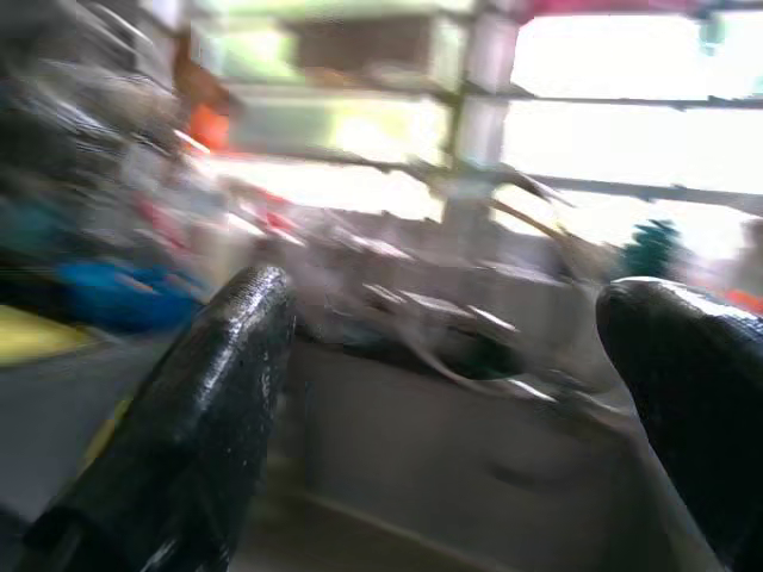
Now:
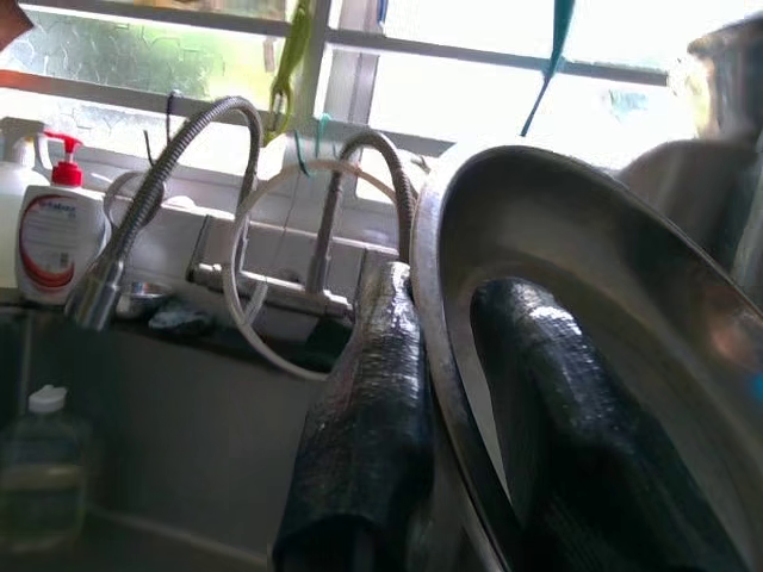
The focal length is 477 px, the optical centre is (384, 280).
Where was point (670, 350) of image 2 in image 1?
out of view
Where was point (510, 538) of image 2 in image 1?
on the gripper
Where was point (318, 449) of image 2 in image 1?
on the gripper
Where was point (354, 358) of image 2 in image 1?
on the gripper
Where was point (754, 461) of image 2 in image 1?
out of view
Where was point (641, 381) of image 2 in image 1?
out of view
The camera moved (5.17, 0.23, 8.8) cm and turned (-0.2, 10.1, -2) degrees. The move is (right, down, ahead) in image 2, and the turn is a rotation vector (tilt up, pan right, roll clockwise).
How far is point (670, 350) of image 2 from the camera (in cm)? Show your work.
In image 1: out of view, so can't triangulate
Estimated depth ≈ 18.8 cm
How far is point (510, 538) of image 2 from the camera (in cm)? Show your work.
In image 1: it moves with the camera, so can't triangulate
Estimated depth ≈ 6.3 cm
